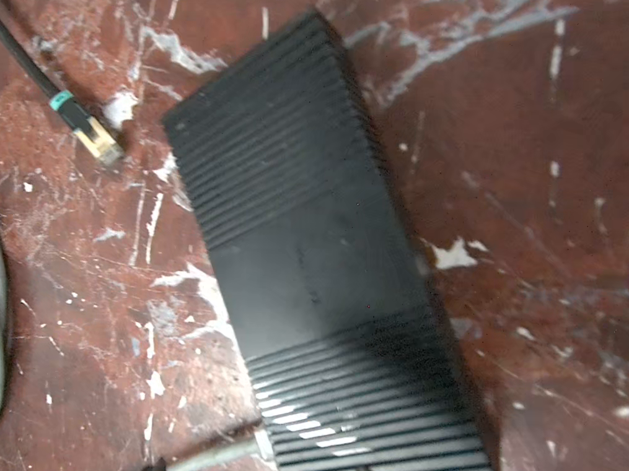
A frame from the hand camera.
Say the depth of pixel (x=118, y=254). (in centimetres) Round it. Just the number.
20
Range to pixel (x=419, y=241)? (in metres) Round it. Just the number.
0.15
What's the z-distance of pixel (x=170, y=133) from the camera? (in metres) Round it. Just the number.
0.15
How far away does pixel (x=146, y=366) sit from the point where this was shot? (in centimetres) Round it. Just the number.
19
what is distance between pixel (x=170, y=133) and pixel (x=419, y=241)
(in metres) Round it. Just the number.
0.09
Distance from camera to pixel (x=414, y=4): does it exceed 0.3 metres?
No.
